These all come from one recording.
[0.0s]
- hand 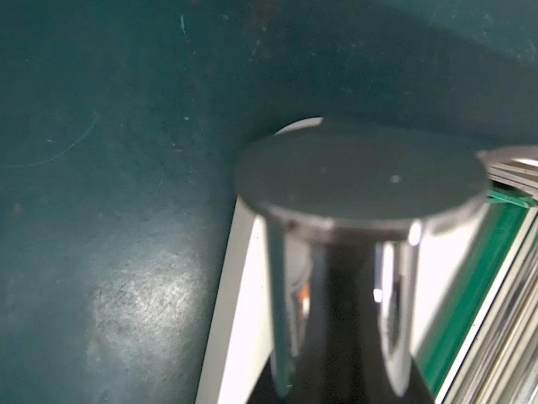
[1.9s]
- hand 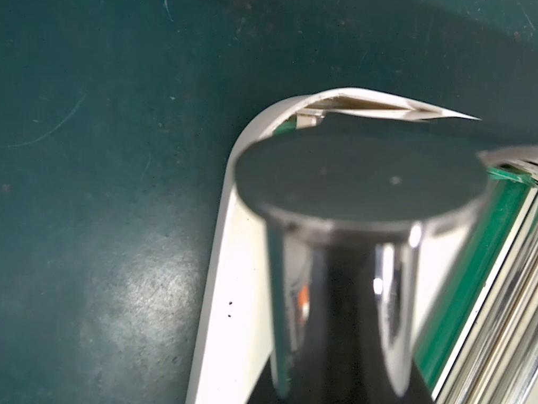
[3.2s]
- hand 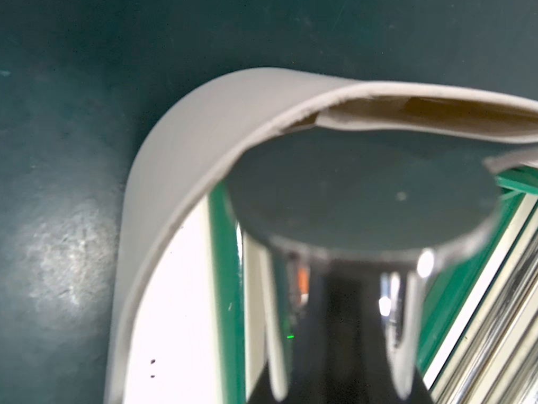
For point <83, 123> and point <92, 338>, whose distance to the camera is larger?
Point <92, 338>.
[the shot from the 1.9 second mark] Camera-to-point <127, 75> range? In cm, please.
The depth is 19.3 centimetres.
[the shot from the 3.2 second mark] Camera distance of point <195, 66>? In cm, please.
12.7 centimetres.
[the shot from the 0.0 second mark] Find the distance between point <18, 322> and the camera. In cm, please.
Around 21.8 centimetres.
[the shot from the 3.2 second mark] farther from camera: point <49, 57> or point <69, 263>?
It would be point <69, 263>.
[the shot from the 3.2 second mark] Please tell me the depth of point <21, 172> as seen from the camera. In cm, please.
Somewhere near 12.7 centimetres.
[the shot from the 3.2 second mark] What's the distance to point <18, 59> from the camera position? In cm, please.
Looks like 11.3 centimetres.
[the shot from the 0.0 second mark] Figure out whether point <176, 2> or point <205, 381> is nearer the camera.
It's point <176, 2>.
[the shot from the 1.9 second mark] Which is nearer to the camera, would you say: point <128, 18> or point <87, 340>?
The nearer one is point <128, 18>.
